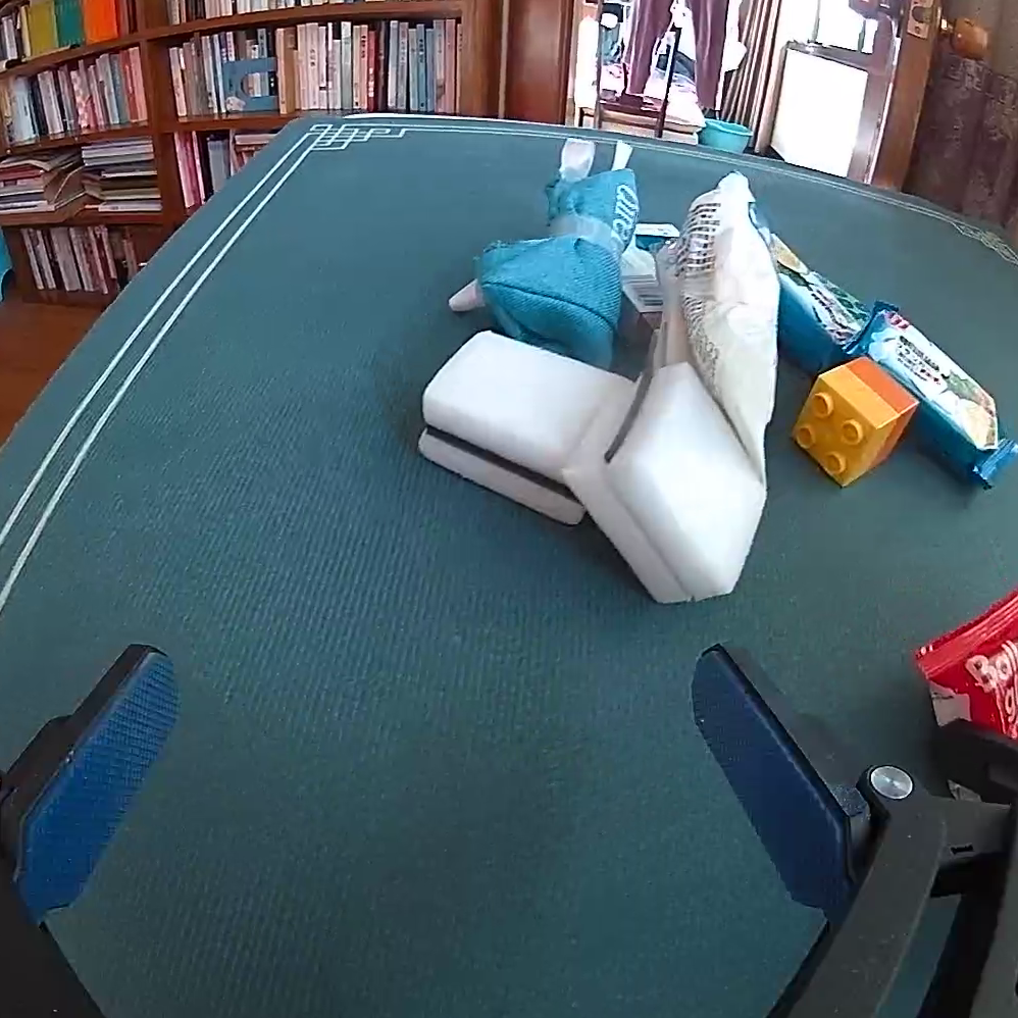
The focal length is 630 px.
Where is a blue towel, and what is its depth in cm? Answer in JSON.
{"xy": [550, 290], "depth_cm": 23.0}
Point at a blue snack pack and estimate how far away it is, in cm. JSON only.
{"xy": [958, 427], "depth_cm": 19.5}
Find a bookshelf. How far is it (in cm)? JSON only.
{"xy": [460, 28], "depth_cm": 103.5}
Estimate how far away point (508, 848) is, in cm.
12.5
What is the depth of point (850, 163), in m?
1.219
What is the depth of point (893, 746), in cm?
13.3
